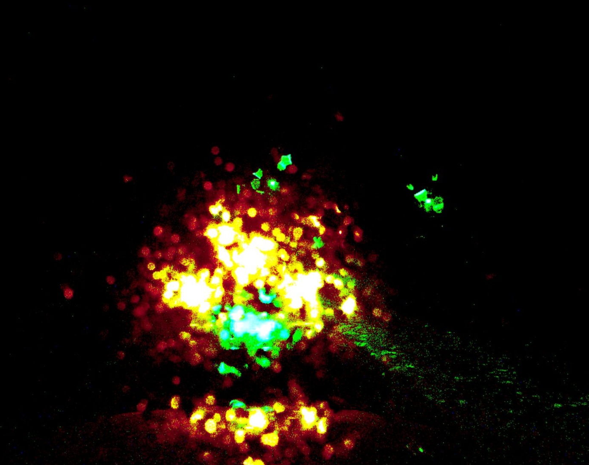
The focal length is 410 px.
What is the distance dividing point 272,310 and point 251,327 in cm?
32

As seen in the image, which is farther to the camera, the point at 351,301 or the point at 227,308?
the point at 351,301

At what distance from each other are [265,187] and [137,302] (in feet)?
124

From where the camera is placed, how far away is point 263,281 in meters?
4.99

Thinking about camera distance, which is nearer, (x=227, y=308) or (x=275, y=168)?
(x=227, y=308)

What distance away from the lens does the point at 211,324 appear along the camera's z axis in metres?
4.82

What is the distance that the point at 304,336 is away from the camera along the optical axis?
4.99m

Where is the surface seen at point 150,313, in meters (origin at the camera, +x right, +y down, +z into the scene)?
(-3.64, 2.01, 10.07)

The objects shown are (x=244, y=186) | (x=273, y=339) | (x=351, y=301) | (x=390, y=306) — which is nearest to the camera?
(x=273, y=339)

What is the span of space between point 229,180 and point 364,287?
39.6 m

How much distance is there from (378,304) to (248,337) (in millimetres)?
6108

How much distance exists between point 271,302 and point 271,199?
4499cm

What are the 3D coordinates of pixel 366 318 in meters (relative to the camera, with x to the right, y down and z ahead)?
(1.39, 1.67, 8.39)

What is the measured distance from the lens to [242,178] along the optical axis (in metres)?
49.7

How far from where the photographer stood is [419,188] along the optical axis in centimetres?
1970

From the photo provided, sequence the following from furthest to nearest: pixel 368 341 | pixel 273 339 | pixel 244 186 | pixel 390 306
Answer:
pixel 244 186
pixel 390 306
pixel 368 341
pixel 273 339

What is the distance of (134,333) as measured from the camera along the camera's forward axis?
7486mm

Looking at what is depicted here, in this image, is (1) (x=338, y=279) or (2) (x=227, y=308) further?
(1) (x=338, y=279)

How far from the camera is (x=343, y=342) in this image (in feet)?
22.4

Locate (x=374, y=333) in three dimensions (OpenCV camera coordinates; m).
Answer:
(1.31, 1.66, 7.08)

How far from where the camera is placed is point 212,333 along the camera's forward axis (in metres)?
4.80

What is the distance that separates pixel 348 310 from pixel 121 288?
39.2 feet

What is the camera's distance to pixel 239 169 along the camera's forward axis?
5252cm
